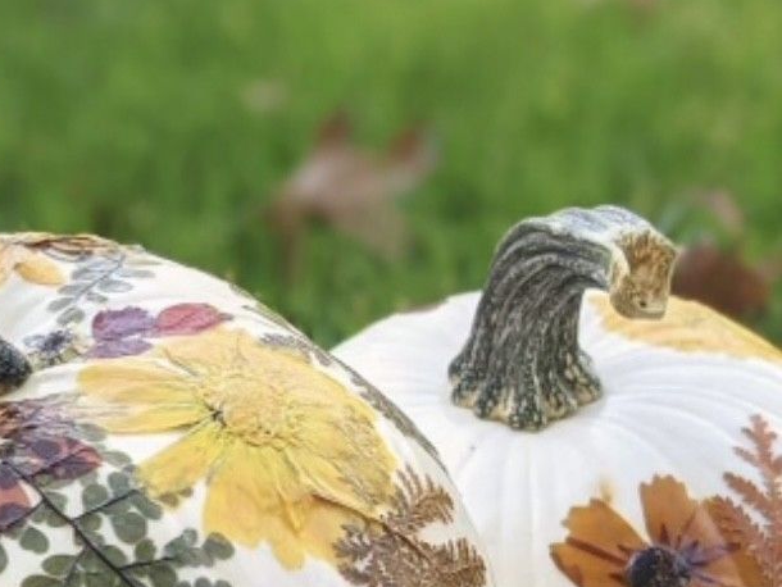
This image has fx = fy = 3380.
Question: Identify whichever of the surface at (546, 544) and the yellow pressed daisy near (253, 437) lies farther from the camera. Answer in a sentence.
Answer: Of the surface at (546, 544) and the yellow pressed daisy near (253, 437), the one with the larger depth is the surface at (546, 544).

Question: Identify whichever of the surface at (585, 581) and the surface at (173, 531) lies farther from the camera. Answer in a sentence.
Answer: Of the surface at (585, 581) and the surface at (173, 531), the one with the larger depth is the surface at (585, 581).

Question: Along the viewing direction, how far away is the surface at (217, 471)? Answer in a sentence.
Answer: Looking through the camera, the surface at (217, 471) is about 60.6 cm away.

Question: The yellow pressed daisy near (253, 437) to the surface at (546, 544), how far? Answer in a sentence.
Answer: A string stretched from the yellow pressed daisy near (253, 437) to the surface at (546, 544) would measure 13.2 cm.

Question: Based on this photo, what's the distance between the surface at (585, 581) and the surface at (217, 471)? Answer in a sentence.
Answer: Measured in 3D, the distance from the surface at (585, 581) to the surface at (217, 471) is 14.5 cm.

